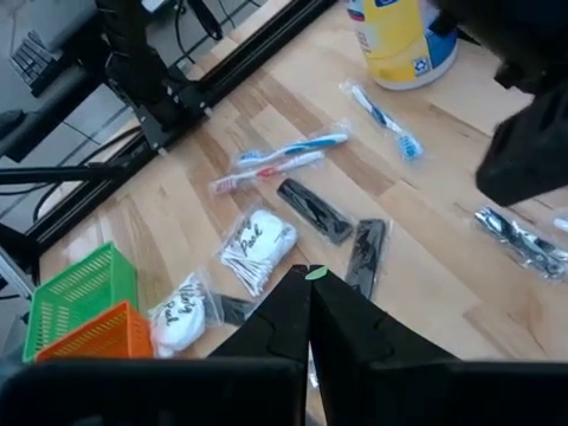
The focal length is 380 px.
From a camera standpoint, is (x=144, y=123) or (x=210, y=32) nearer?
(x=144, y=123)

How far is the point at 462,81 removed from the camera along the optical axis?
457mm

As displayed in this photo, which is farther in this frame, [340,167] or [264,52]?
[264,52]

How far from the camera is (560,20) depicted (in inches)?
6.15

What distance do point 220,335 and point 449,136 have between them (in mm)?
335

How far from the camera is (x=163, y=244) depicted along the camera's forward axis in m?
0.551

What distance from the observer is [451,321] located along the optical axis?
0.330 meters

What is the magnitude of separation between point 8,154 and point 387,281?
957 millimetres

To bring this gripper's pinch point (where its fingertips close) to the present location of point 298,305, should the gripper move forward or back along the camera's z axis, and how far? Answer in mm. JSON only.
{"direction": "back", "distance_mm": 32}

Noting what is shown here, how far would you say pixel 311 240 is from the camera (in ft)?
1.439

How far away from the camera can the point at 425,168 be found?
419 millimetres

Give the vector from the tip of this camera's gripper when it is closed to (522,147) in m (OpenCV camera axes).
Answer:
(0.080, -0.043, 0.033)

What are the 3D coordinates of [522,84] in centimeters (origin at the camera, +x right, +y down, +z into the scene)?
(11.4, -6.1, 18.6)

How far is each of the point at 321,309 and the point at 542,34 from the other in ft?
0.519

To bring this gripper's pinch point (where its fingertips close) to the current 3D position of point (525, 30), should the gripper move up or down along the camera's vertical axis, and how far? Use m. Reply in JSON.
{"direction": "up", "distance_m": 0.096}

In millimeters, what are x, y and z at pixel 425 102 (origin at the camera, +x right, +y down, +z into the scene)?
(169, -133, 466)

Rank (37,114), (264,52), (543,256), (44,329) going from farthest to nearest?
(37,114), (264,52), (44,329), (543,256)

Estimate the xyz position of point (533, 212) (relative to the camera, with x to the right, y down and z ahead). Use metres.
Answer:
(0.221, 0.000, 0.346)

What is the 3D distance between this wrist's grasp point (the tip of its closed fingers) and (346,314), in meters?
0.035

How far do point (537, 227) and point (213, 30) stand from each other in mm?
1393

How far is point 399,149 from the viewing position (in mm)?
448

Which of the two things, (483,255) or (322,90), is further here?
(322,90)

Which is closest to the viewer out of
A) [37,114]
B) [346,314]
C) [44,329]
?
[346,314]

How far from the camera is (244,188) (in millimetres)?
534

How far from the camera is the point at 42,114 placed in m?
0.909

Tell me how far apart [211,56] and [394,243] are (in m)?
0.575

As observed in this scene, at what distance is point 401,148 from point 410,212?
0.081 meters
